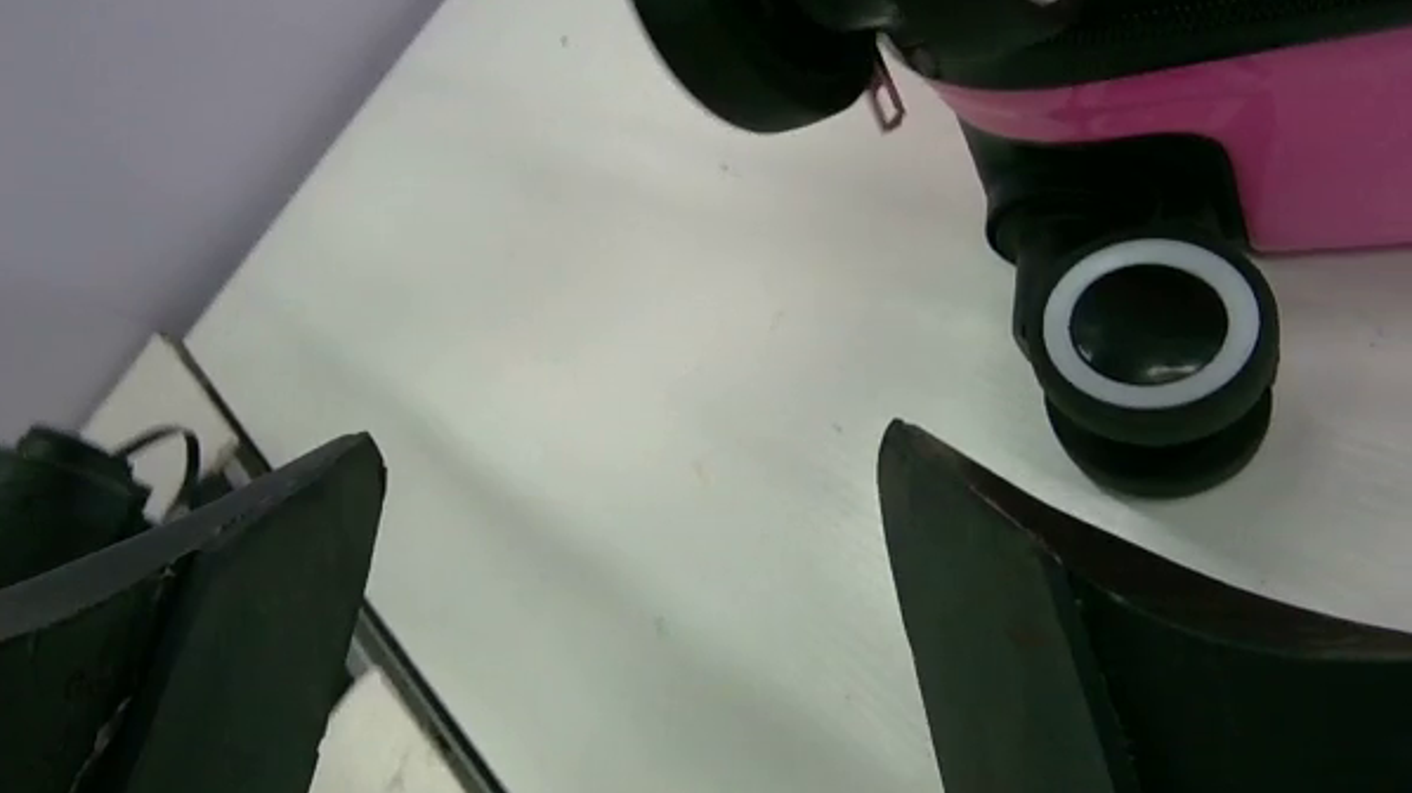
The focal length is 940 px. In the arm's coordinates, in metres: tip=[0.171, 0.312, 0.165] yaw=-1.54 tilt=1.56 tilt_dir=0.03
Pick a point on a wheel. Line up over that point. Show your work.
Wheel: at (1153, 338)
Where the gripper would land: (945, 693)
Gap right in the picture: about 0.078 m
Gap up in the picture: about 0.048 m
Picture right, in the arm's axes = (cos(yaw), sin(yaw)) = (cos(-1.54), sin(-1.54)) = (0.031, -1.000)
Picture up, in the arm's axes = (-sin(yaw), cos(yaw)) = (1.000, 0.031)
Move = gap right * picture right + gap up * picture up = 0.078 * (0.031, -1.000) + 0.048 * (1.000, 0.031) = (0.050, -0.077) m
Target = tip + move = (0.171, 0.312) + (0.050, -0.077) = (0.221, 0.235) m
Length of the move = sqrt(0.050^2 + (-0.077)^2) = 0.092 m
Lined up already (within 0.02 m)? 0.092 >= 0.02, so no
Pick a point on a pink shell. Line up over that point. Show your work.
Pink shell: at (1271, 149)
Where the gripper would land: (945, 693)
Gap right in the picture: about 0.116 m
Gap up in the picture: about 0.086 m
Picture right, in the arm's axes = (cos(yaw), sin(yaw)) = (cos(-1.54), sin(-1.54)) = (0.031, -1.000)
Picture up, in the arm's axes = (-sin(yaw), cos(yaw)) = (1.000, 0.031)
Move = gap right * picture right + gap up * picture up = 0.116 * (0.031, -1.000) + 0.086 * (1.000, 0.031) = (0.090, -0.113) m
Target = tip + move = (0.171, 0.312) + (0.090, -0.113) = (0.261, 0.199) m
Length of the move = sqrt(0.090^2 + (-0.113)^2) = 0.144 m
Lined up already (within 0.02 m)? 0.144 >= 0.02, so no
